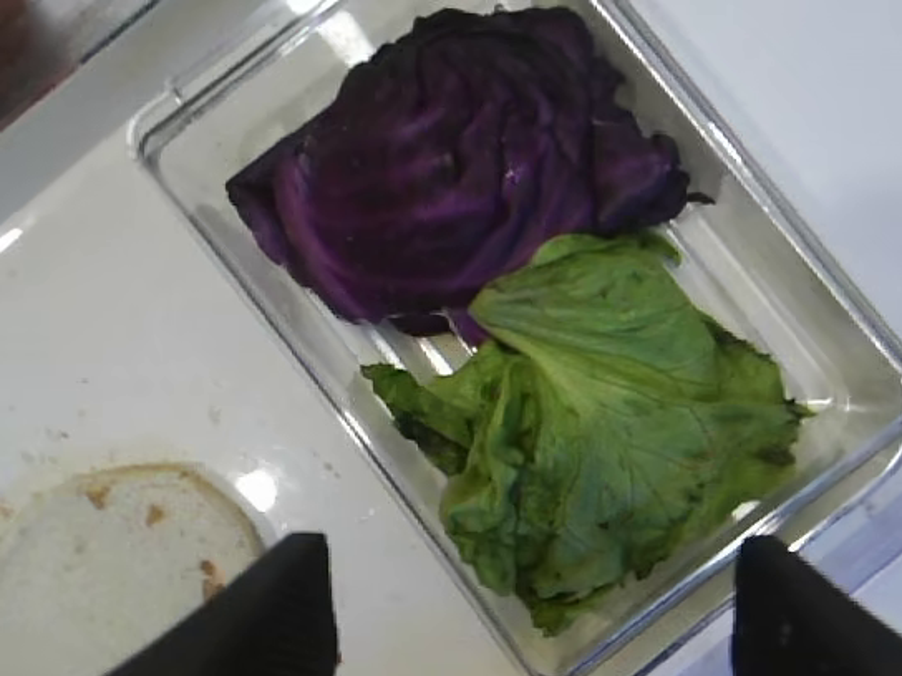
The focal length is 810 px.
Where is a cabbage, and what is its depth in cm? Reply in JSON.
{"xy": [481, 141], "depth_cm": 23.0}
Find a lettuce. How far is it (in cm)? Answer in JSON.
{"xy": [602, 434], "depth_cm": 23.3}
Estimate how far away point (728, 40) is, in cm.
27.6
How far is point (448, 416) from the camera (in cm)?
24.7
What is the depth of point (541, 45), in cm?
24.3
